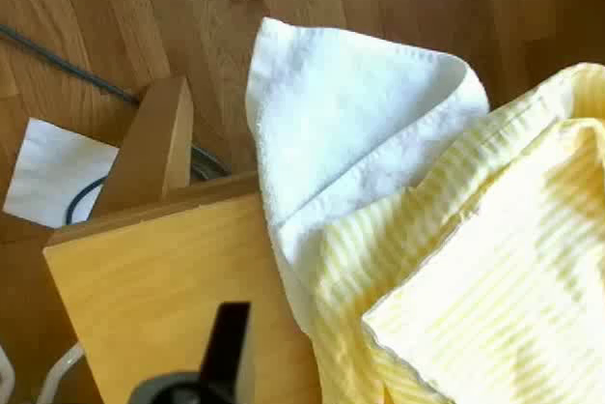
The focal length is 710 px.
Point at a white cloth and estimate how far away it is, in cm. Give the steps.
Pixel: (66, 158)
Endpoints: (43, 224), (74, 132)
Apparent span = sqrt((74 - 43)^2 + (224 - 132)^2) = 97 px
True span: about 15.9 cm
Depth = focal length * true span / apparent span = 710 * 15.9 / 97 = 116.4 cm
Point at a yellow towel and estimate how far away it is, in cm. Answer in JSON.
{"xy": [563, 221], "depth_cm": 42.6}
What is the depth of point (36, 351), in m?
1.231
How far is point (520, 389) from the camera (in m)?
0.417
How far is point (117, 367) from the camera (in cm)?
44.0
